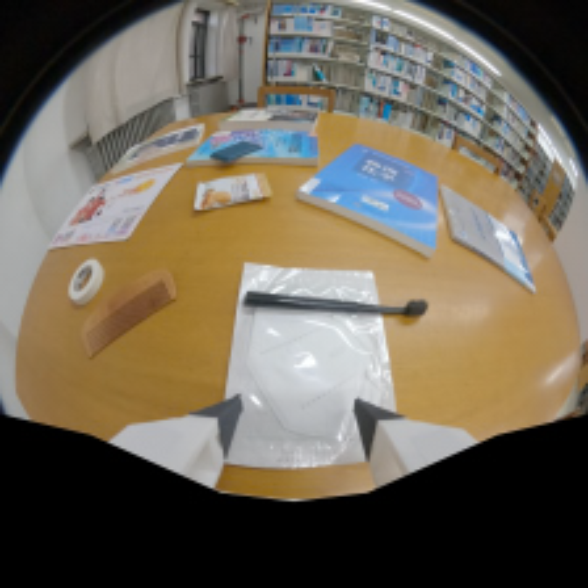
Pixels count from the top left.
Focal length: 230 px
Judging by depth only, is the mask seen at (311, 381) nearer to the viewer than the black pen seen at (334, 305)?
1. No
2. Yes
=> 2
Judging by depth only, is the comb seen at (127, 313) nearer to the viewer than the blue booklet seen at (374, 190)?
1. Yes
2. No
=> 1
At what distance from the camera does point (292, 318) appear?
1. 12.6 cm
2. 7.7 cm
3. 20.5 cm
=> 3
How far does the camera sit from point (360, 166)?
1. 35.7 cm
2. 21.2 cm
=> 1
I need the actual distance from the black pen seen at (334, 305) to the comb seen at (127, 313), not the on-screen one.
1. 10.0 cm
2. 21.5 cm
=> 2
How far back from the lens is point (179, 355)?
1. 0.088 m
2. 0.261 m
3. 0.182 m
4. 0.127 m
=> 3
